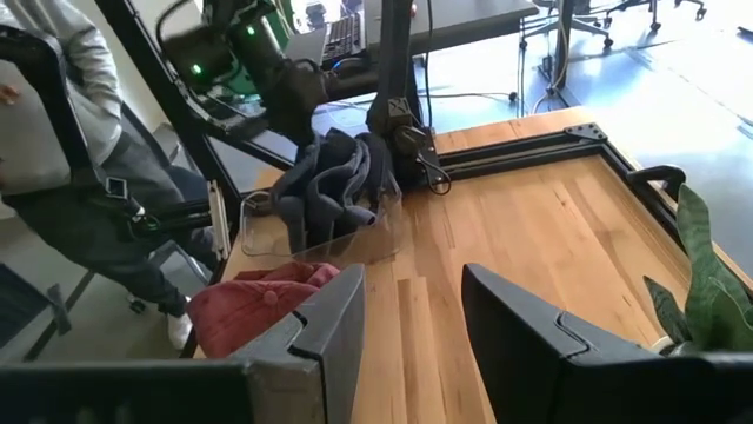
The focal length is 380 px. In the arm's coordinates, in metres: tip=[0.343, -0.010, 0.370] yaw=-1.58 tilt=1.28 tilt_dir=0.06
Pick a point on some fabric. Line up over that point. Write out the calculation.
Fabric: at (239, 306)
Where the gripper would land: below the picture
Gap right in the picture ≈ -0.231 m
Gap up in the picture ≈ 0.199 m
Picture right, in the arm's axes = (cos(yaw), sin(yaw)) = (cos(-1.58), sin(-1.58)) = (-0.009, -1.000)
Picture up, in the arm's axes = (-sin(yaw), cos(yaw)) = (1.000, -0.009)
Move = gap right × picture right + gap up × picture up = -0.231 × (-0.009, -1.000) + 0.199 × (1.000, -0.009) = (0.201, 0.229) m
Goal = tip + move = (0.343, -0.010) + (0.201, 0.229) = (0.544, 0.219) m
Length of the move = √(0.201² + 0.229²) = 0.305 m
Already lined up (within 0.02 m)? 0.305 ≥ 0.02, so no
